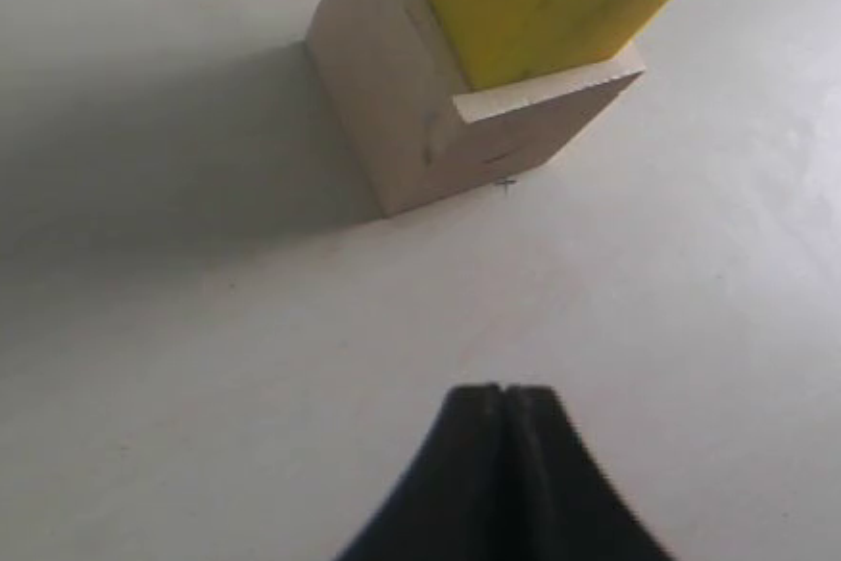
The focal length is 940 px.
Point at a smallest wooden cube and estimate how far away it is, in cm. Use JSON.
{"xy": [431, 137], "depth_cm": 31.0}
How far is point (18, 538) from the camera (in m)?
0.272
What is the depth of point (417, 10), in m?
0.301
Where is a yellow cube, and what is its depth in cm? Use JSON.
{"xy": [525, 8], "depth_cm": 26.5}
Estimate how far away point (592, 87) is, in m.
0.321
